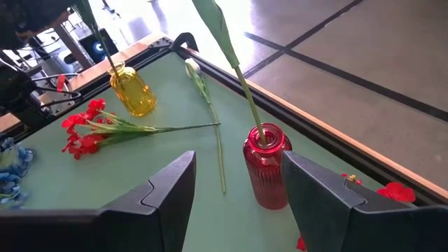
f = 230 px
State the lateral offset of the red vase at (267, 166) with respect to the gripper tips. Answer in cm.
Something like 3.3 cm right.
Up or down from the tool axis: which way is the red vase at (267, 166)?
It's down.
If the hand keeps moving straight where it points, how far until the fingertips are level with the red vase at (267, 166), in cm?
9.8 cm.
